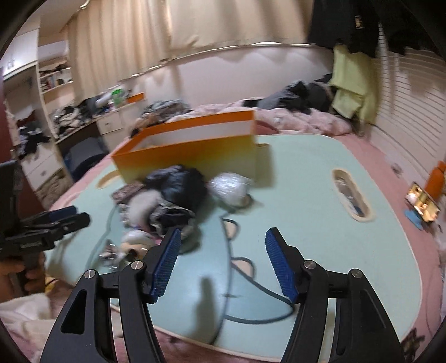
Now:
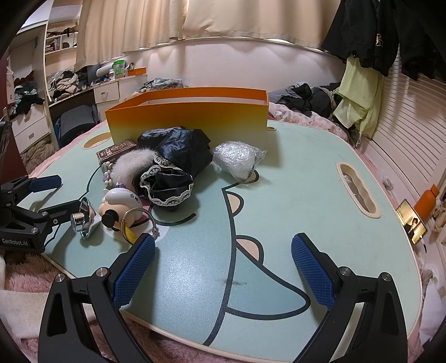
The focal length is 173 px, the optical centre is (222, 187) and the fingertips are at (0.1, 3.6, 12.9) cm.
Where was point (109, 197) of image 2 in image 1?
[129, 239]
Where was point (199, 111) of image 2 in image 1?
[191, 150]
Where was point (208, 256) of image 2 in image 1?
[210, 277]
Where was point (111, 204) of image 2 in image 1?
[130, 244]
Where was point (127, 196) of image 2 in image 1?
[142, 237]
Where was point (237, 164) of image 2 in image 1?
[229, 195]
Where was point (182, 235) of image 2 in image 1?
[189, 261]
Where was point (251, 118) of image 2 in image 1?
[239, 147]
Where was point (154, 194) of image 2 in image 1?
[163, 231]
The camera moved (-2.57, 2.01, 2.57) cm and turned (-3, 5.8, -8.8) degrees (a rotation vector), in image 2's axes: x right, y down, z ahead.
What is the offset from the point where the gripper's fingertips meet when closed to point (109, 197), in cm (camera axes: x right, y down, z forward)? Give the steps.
In image 1: (129, 239)
Lens distortion: too large to triangulate
Depth by eye ≈ 11.0 cm
Right of the camera ≈ -8.5 cm
Down from the camera ≈ 0.8 cm
Offset = (right, down, depth) − fingertips = (-8.5, 0.8, 11.0) − (0.1, 3.6, 12.9) = (-8.6, -2.8, -1.9) cm
Between the fingers? no
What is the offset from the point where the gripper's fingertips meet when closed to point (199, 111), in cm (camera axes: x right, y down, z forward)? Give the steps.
In image 1: (191, 150)
Lens distortion: too large to triangulate
Depth by eye ≈ 18.3 cm
Right of the camera ≈ -2.6 cm
Down from the camera ≈ -8.7 cm
Offset = (right, down, depth) − fingertips = (-2.6, -8.7, 18.3) − (0.1, 3.6, 12.9) = (-2.7, -12.3, 5.4) cm
Between the fingers? no
